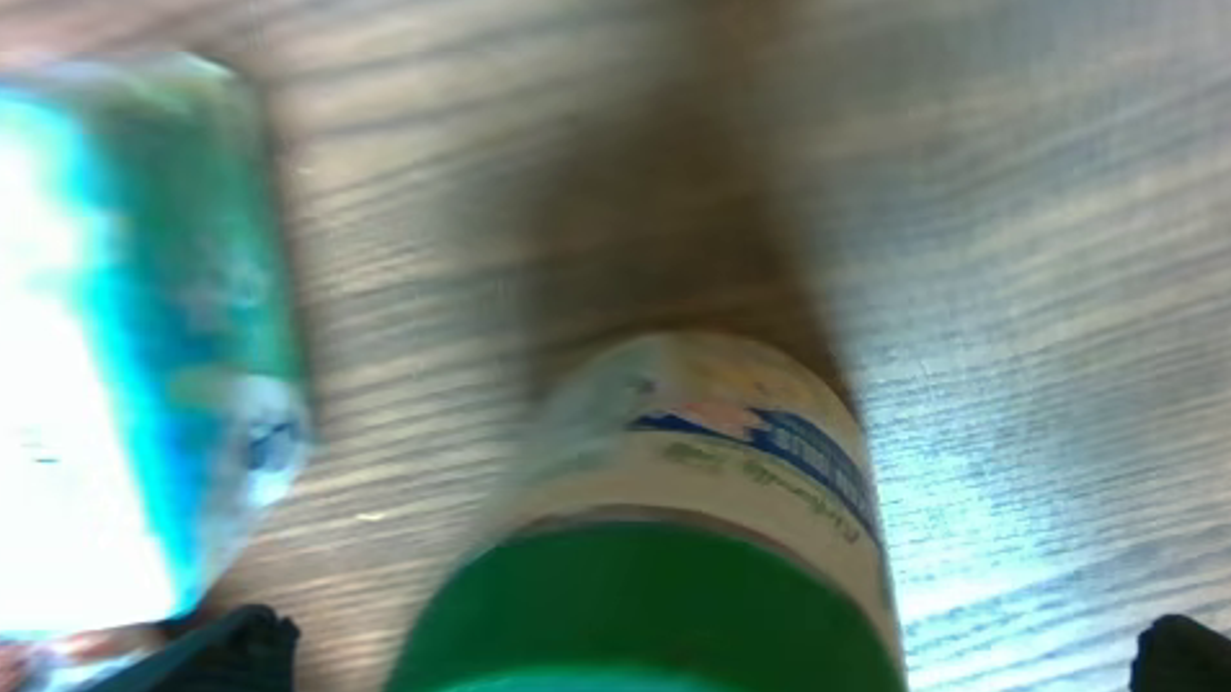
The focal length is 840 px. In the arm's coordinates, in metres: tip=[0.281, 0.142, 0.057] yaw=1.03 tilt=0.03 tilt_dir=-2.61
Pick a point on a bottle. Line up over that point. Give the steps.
Bottle: pixel (649, 670)
Going straight down, the gripper lands at: (745, 386)
Error right in the picture: about -0.007 m
Error up in the picture: about 0.014 m (as if seen from straight overhead; perspective puts the point's pixel below the landing spot)
Picture right, in the arm's axes = (cos(yaw), sin(yaw)) = (cos(1.03), sin(1.03)) = (0.515, 0.857)
Picture up, in the arm's axes = (-sin(yaw), cos(yaw)) = (-0.857, 0.515)
Move = error right * picture right + error up * picture up = -0.007 * (0.515, 0.857) + 0.014 * (-0.857, 0.515) = (-0.016, 0.001) m
Target = tip + move = (0.281, 0.142) + (-0.016, 0.001) = (0.265, 0.143) m
Distance to move = sqrt((-0.016)^2 + 0.001^2) = 0.016 m
Lined up already (within 0.02 m)? 0.016 < 0.02, so yes
